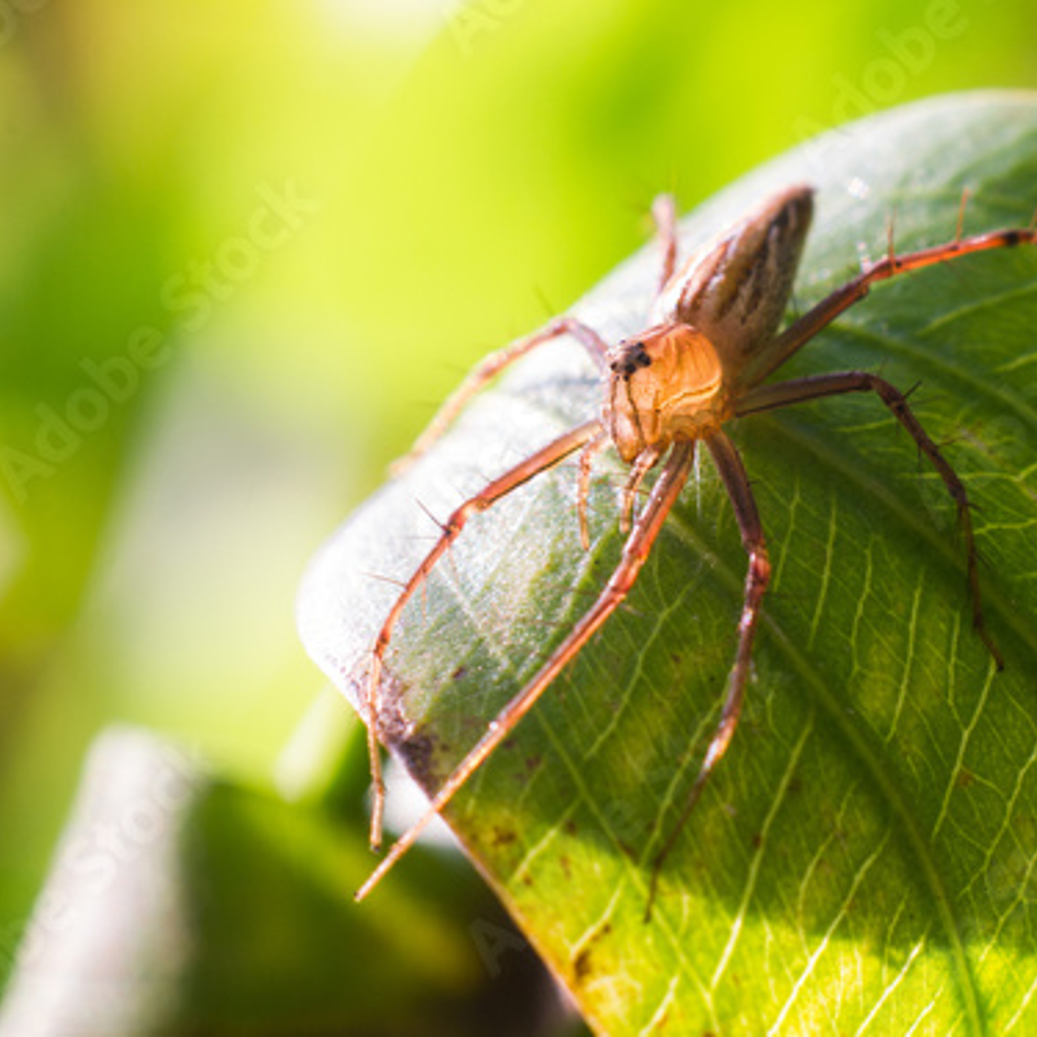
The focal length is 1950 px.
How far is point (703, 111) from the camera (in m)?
0.072
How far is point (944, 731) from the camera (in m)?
0.043
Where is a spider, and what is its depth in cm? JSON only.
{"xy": [673, 424], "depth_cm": 5.3}
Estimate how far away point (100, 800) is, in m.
0.053
